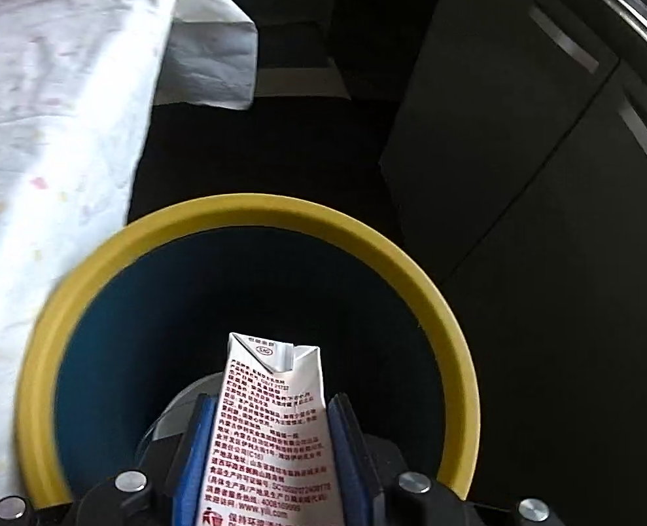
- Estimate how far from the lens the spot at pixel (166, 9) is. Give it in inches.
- The depth is 10.6 inches.
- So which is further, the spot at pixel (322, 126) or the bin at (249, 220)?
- The spot at pixel (322, 126), I'd say.
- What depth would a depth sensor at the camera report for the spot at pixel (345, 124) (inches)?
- 46.6 inches or so.
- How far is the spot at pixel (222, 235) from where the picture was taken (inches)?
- About 9.0 inches from the camera.
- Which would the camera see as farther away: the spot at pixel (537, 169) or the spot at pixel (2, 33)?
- The spot at pixel (537, 169) is more distant.
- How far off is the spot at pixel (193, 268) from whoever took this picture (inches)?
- 9.4 inches, roughly.
